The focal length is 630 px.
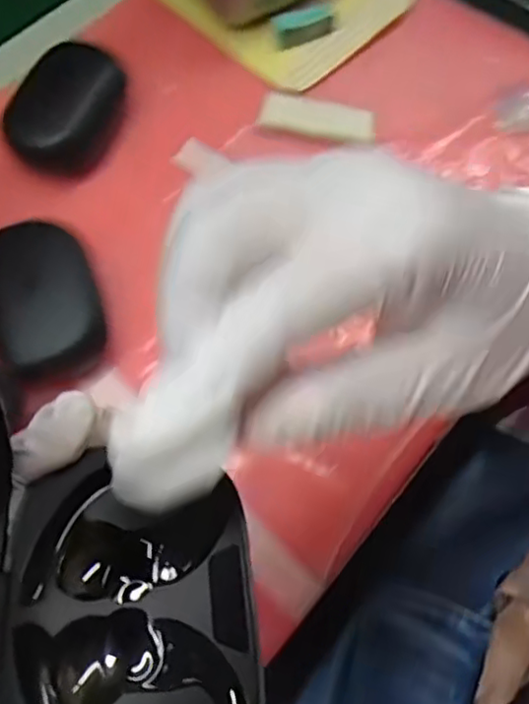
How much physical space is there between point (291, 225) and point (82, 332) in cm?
17.9

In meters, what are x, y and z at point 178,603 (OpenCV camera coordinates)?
(-0.020, 0.059, 0.146)

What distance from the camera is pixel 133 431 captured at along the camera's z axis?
13.5 centimetres

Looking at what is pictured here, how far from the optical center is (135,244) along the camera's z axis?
0.349 metres

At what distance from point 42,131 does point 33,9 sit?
0.315 metres

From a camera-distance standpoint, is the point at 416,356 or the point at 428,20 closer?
the point at 416,356

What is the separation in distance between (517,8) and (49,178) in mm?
351

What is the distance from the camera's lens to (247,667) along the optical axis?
0.467ft

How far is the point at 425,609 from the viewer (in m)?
0.327

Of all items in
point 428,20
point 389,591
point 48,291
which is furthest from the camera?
point 428,20

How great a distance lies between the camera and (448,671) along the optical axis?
1.002 feet

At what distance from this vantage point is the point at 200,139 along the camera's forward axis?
0.390 metres

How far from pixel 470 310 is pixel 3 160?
1.010ft

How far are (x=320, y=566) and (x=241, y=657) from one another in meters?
0.147

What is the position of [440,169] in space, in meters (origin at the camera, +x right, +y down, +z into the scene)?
(0.108, -0.112, 0.386)

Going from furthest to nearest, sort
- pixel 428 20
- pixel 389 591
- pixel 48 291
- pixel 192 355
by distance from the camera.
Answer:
1. pixel 428 20
2. pixel 389 591
3. pixel 48 291
4. pixel 192 355

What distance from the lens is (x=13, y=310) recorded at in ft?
1.000

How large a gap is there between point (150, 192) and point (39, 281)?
0.094m

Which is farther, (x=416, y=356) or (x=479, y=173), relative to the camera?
(x=479, y=173)

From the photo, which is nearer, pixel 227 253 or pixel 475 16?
pixel 227 253

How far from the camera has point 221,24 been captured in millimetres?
414

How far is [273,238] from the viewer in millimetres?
144

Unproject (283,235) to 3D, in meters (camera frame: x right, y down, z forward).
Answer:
(0.004, -0.027, 0.144)
